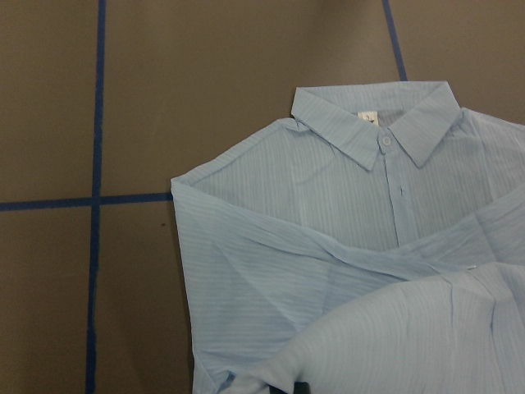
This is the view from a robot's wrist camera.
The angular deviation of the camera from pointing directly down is 18 degrees.
